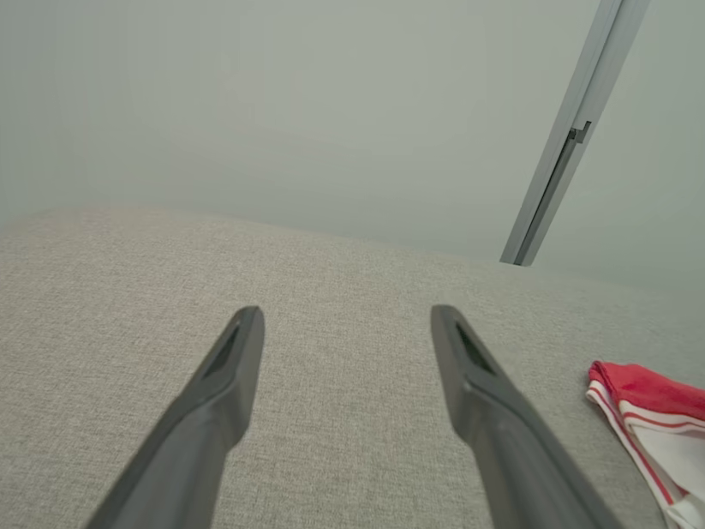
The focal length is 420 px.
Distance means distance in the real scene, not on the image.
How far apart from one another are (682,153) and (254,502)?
773mm

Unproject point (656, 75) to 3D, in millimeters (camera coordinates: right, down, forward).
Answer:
(434, -271, 585)

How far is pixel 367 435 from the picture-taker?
0.735 feet

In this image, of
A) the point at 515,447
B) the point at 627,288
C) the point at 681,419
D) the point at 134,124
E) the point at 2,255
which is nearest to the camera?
the point at 515,447

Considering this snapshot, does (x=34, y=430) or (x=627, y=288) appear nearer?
(x=34, y=430)

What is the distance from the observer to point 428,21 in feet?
1.779

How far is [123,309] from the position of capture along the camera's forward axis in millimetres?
289

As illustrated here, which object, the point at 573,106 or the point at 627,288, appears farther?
the point at 573,106

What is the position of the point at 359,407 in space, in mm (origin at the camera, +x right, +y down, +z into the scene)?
(3, 81, 239)

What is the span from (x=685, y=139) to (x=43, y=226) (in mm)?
853

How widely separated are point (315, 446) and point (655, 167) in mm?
710

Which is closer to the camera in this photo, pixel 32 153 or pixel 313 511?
pixel 313 511

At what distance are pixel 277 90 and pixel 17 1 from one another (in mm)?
336

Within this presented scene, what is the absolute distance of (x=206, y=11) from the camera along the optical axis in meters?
0.527

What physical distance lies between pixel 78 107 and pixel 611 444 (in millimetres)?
713

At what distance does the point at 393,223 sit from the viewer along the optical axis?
704 millimetres

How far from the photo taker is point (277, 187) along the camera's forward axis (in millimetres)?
662

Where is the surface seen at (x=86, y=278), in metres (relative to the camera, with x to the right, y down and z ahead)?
(-0.202, 0.011, 0.317)

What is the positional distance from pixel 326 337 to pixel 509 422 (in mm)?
222

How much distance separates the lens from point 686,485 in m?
0.226

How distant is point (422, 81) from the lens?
0.587 meters

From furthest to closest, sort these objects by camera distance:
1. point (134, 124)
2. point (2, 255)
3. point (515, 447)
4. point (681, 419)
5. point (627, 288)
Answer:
point (134, 124), point (627, 288), point (2, 255), point (681, 419), point (515, 447)

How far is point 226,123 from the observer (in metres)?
0.607
